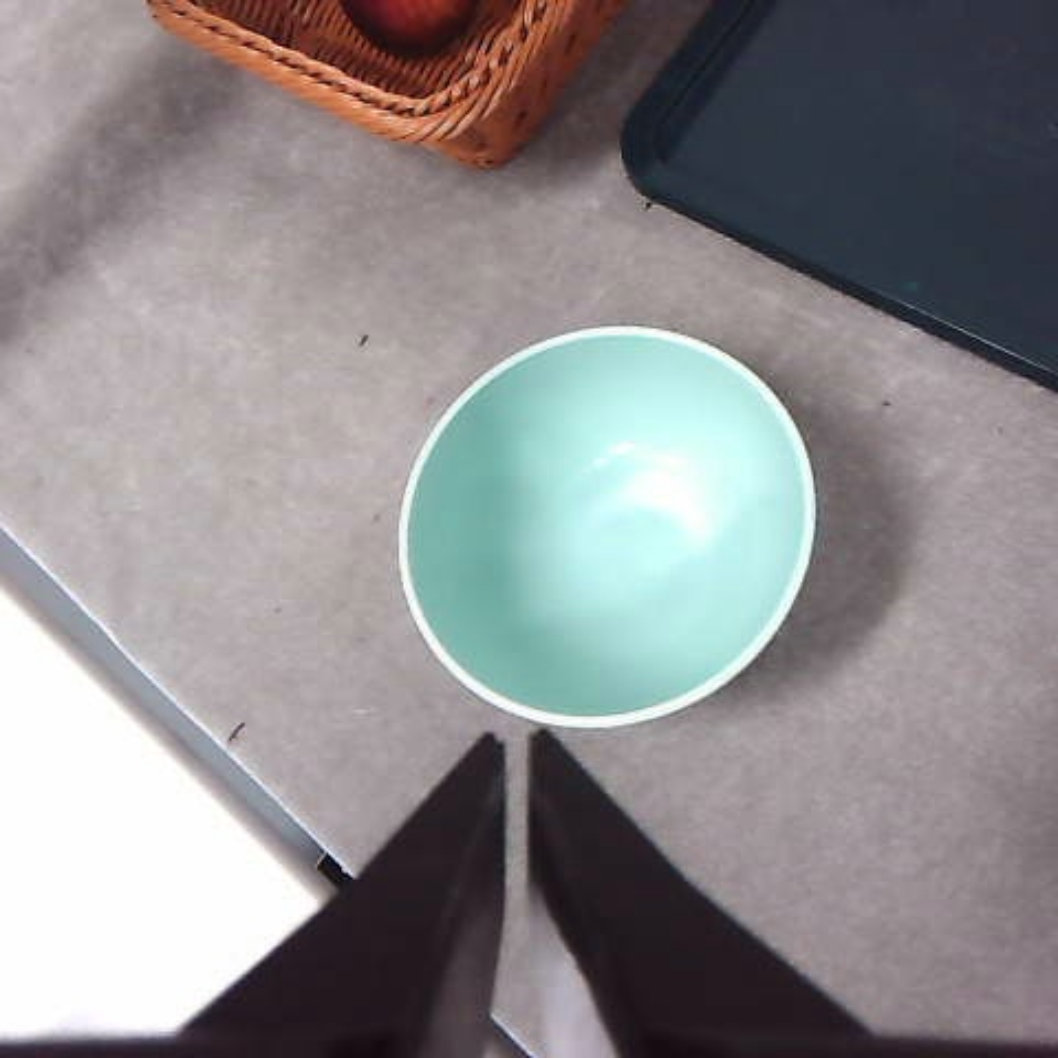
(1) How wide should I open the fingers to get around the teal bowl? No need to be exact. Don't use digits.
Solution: twelve centimetres
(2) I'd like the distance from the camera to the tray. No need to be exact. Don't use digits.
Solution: thirty-three centimetres
